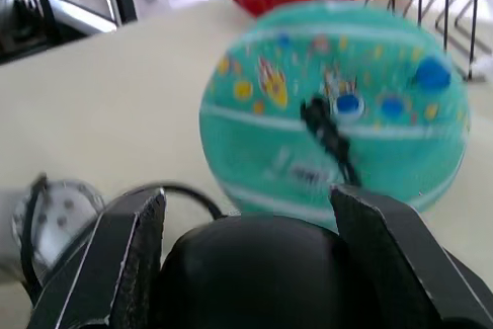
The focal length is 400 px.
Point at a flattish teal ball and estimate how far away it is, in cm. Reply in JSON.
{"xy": [392, 87], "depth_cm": 24.6}
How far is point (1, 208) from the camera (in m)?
0.246
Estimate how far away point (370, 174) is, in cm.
24.8
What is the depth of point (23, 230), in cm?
23.6
